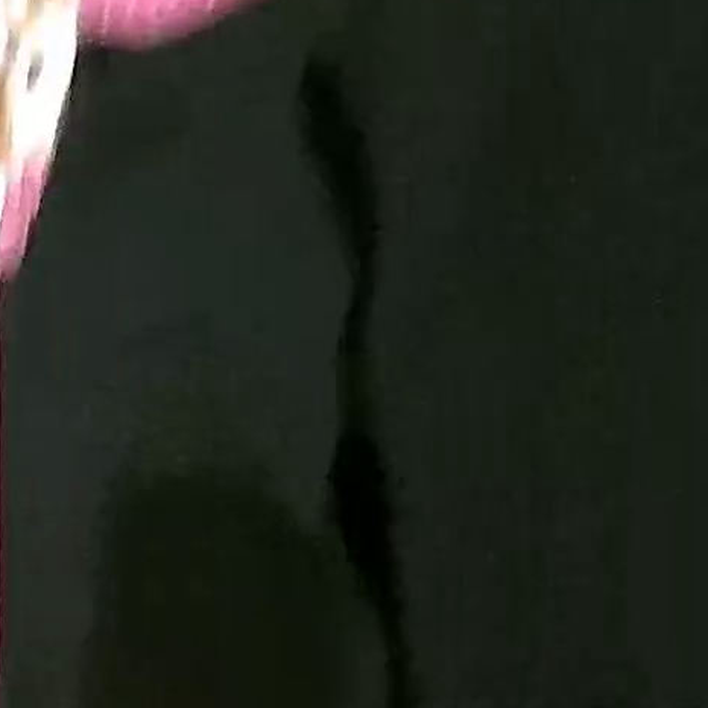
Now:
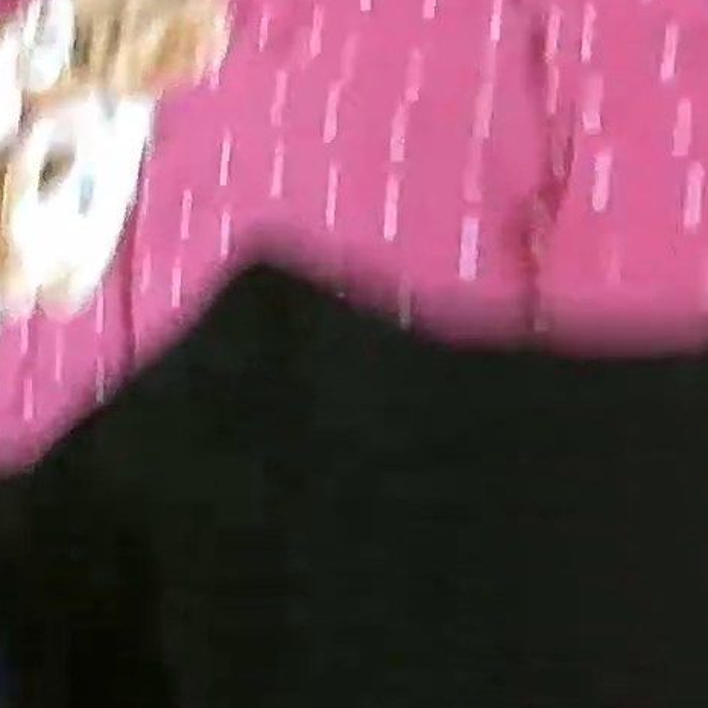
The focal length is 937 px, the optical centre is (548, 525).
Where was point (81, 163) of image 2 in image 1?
[47, 58]
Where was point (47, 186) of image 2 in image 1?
[32, 83]
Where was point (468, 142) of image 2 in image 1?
out of view
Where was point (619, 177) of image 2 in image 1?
out of view
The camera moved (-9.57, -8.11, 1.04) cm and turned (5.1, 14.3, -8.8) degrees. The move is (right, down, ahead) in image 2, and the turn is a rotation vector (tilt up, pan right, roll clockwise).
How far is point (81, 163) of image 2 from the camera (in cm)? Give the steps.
Match in image 1: (47, 58)
Lens distortion: too large to triangulate
Depth by eye ≈ 25.6 cm
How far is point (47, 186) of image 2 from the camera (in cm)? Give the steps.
Match in image 1: (32, 83)
Lens distortion: too large to triangulate
Depth by eye ≈ 26.3 cm
